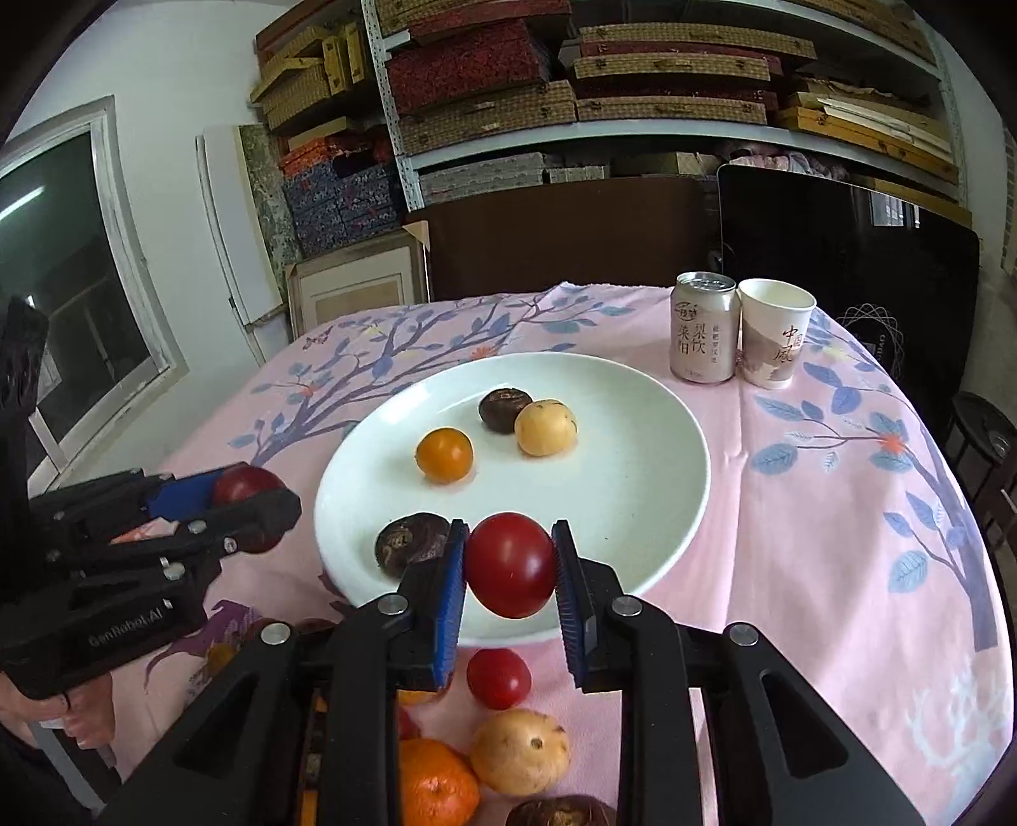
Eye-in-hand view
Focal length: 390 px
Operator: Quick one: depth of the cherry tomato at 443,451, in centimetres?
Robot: 26.0 centimetres.
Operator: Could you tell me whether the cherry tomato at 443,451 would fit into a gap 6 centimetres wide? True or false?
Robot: True.
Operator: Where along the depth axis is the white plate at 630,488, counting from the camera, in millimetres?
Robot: 240 millimetres.
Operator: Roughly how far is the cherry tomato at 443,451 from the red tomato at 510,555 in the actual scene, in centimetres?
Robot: 16.4 centimetres.
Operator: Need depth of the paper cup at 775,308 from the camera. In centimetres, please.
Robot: 24.5 centimetres.
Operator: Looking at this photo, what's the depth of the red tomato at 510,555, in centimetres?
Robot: 10.3 centimetres.
